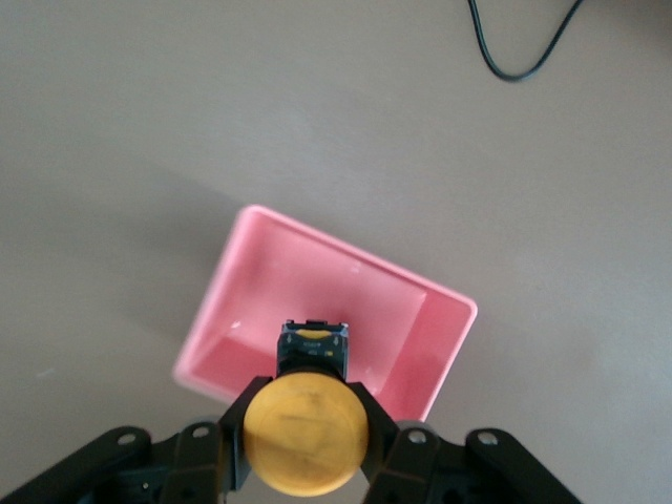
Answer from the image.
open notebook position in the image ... not in the image
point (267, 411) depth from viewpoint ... 4.8 inches
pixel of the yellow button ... (306, 435)
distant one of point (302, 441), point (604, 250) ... point (604, 250)
